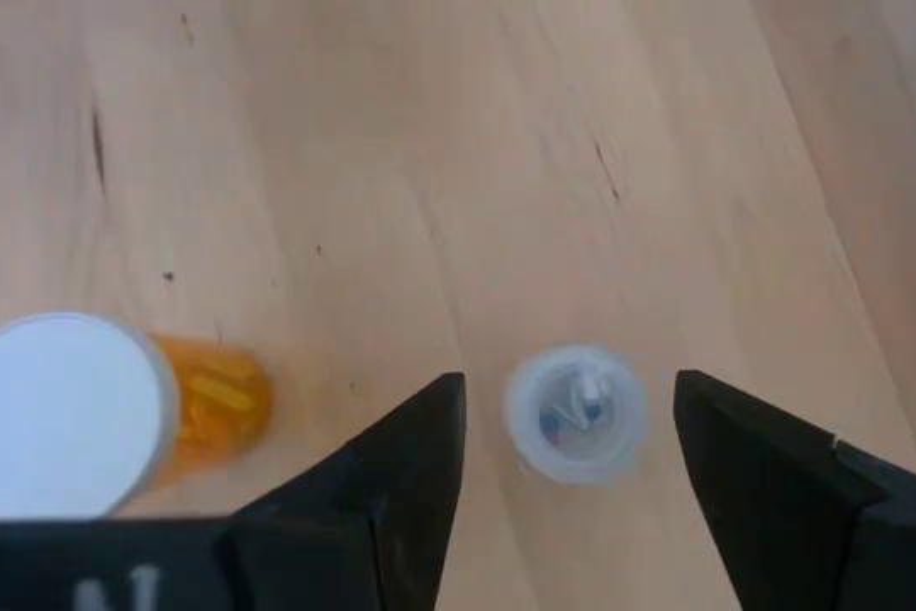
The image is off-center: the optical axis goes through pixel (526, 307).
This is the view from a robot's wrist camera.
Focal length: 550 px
<question>Suppose the fingertips of the gripper sit at the origin. Along the camera axes, x right, y down, z forward, where is the small bottle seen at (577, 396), in cm?</question>
<answer>(0.1, 0.1, 1.4)</answer>
